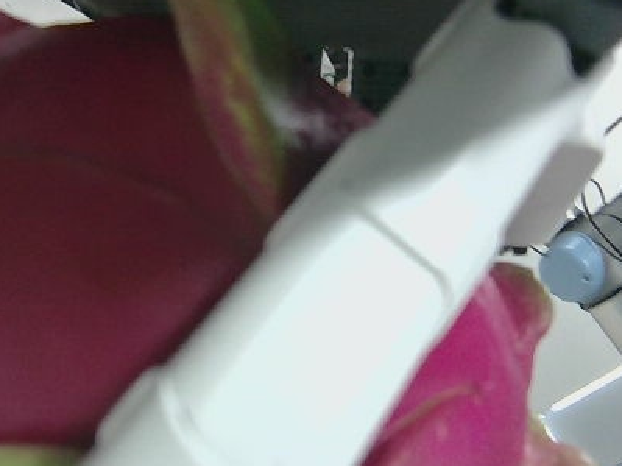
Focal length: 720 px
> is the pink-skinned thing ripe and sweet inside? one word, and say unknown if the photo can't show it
unknown
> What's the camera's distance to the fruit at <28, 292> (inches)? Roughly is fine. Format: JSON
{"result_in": 3}
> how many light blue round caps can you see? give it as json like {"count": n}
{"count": 1}
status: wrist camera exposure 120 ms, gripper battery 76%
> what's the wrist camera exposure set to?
the wrist camera exposure is 120 ms.
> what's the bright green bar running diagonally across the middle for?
the bar running diagonally across the middle is white, not green, and i can't tell for sure what it's for.
